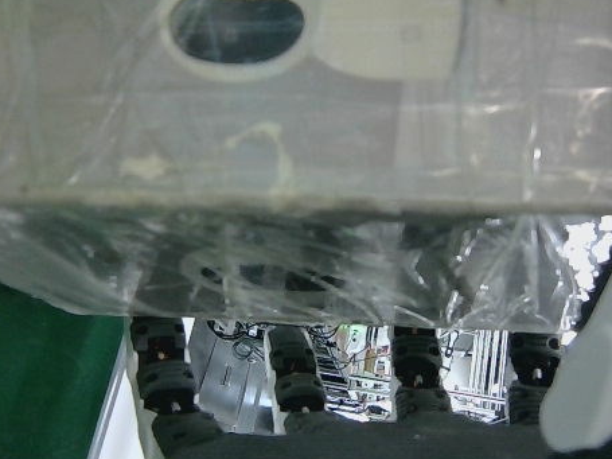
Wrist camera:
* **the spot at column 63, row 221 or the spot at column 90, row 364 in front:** the spot at column 63, row 221
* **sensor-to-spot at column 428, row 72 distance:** 9.9 centimeters
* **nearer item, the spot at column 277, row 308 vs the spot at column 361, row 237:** the spot at column 361, row 237
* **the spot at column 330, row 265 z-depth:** 13.0 centimeters
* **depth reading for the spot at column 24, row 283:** 16.7 centimeters
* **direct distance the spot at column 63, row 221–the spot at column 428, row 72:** 7.0 centimeters
